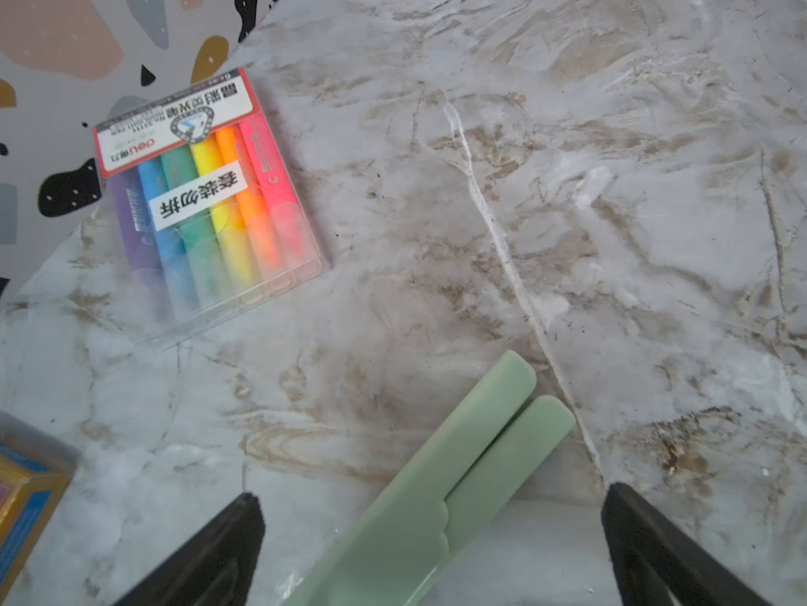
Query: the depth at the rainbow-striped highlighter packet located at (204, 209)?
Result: 7.0 in
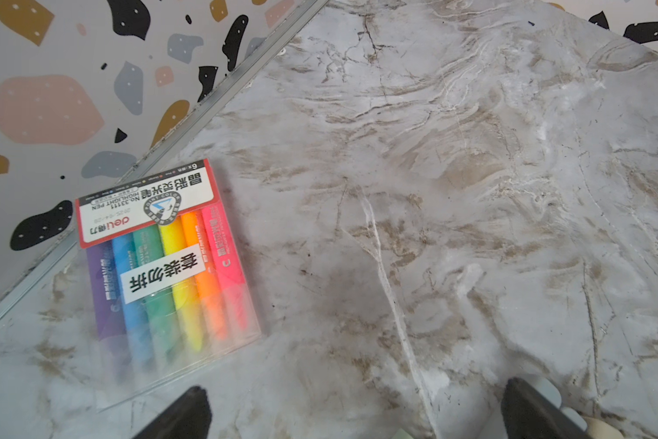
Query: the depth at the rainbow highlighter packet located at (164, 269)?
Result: 7.6 in
